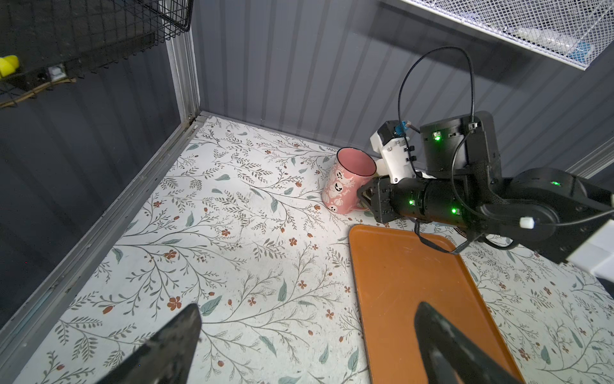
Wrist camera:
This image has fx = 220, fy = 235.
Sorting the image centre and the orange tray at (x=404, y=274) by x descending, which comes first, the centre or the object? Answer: the object
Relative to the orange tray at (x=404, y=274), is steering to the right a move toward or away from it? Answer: toward
